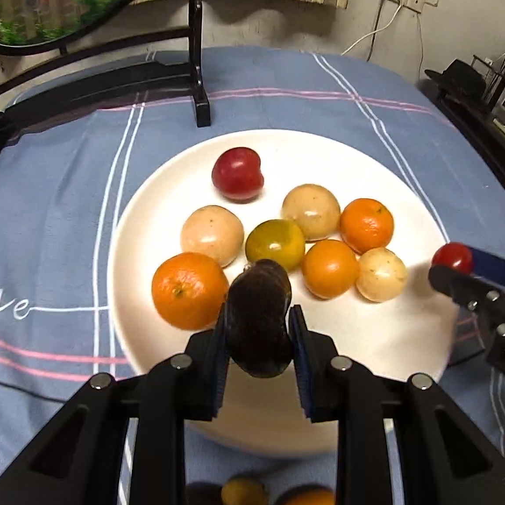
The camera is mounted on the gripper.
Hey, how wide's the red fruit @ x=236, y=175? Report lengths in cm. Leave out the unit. 3.7
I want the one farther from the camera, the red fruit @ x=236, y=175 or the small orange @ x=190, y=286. red fruit
